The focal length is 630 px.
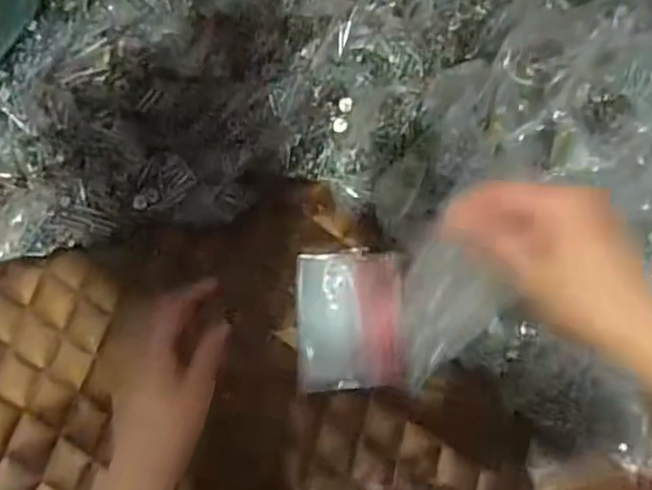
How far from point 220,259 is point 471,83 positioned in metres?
0.344

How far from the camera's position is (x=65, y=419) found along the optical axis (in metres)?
0.626

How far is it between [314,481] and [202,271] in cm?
24.7

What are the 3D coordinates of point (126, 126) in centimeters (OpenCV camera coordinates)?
(-19.9, -11.8, 62.4)

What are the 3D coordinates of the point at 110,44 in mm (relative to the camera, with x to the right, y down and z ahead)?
(-203, -189, 589)

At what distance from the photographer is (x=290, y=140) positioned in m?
0.673

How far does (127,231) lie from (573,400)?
48.2cm

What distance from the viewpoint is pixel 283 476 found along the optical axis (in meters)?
0.606

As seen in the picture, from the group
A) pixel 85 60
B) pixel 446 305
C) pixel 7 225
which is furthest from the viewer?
pixel 7 225

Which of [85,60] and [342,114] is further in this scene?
[342,114]

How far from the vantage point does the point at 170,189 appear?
66.2 cm

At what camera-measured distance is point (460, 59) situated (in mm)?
726

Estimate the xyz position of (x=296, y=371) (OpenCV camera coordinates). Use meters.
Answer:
(-0.030, 0.129, 0.640)

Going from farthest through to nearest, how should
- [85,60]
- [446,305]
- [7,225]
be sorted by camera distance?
[7,225] → [85,60] → [446,305]

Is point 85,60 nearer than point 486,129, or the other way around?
point 85,60

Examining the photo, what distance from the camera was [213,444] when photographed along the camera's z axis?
2.051 ft

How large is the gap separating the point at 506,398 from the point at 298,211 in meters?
0.288

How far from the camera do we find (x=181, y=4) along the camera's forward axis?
58.8cm

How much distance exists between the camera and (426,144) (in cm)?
65.2

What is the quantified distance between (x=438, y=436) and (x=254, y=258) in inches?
10.52

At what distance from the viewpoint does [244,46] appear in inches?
24.73

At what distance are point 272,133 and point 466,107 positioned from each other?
0.211 meters
